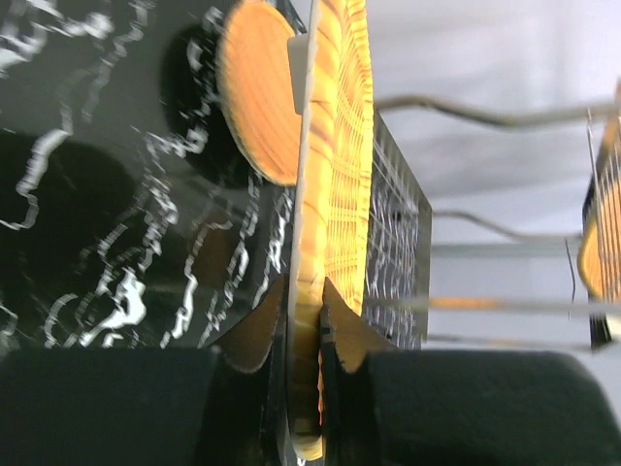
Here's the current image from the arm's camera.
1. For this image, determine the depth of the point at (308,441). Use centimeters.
10.0 cm
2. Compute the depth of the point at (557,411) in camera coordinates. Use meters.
0.031 m
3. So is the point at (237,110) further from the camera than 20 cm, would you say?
Yep
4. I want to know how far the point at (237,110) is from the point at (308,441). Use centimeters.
28.3 cm
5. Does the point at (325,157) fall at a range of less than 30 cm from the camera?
Yep
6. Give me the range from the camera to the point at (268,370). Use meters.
0.078 m
